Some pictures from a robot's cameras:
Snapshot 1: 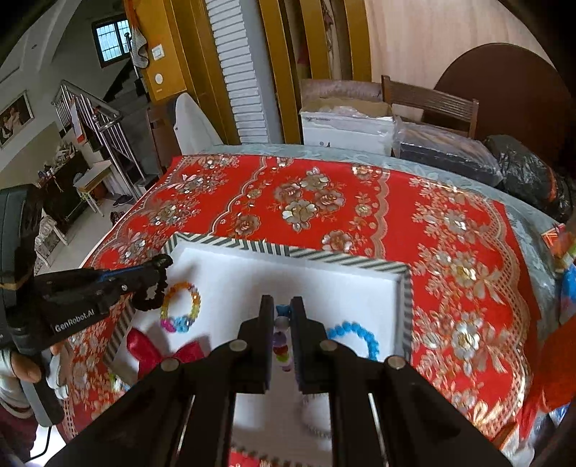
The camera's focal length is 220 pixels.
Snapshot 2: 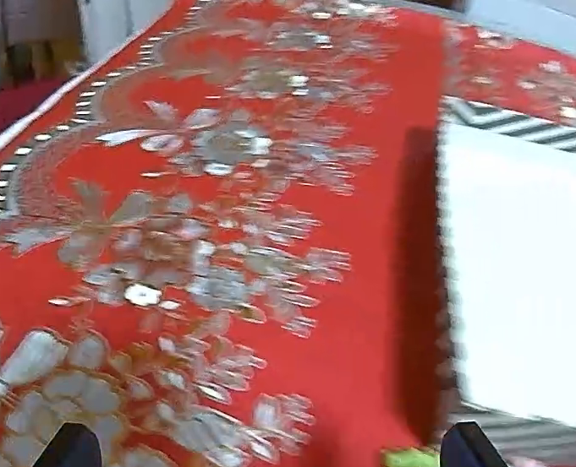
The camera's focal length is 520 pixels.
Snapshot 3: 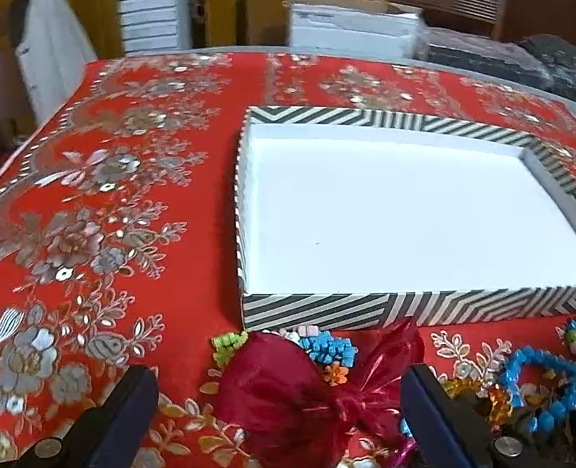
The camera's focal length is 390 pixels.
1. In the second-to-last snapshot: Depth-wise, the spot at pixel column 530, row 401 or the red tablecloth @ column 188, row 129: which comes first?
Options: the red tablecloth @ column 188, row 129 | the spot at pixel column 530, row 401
the spot at pixel column 530, row 401
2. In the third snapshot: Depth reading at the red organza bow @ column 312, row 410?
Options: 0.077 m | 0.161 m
0.161 m
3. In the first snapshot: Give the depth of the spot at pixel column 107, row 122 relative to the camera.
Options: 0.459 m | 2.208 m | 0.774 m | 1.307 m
1.307 m
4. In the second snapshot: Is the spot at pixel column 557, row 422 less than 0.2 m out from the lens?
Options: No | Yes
Yes
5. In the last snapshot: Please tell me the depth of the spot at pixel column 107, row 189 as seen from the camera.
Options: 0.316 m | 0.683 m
0.316 m
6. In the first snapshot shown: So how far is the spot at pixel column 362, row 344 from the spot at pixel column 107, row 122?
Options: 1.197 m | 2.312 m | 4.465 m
2.312 m
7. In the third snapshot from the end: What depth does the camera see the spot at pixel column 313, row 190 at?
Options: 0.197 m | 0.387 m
0.387 m
